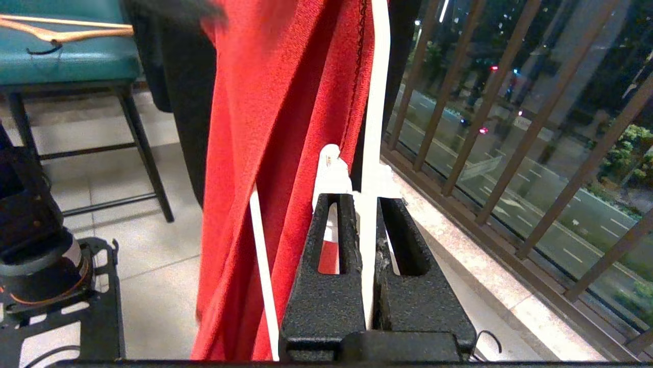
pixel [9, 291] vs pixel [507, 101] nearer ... Pixel [9, 291].
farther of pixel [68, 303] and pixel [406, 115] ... Pixel [406, 115].
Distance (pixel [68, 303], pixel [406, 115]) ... 97.3 cm.
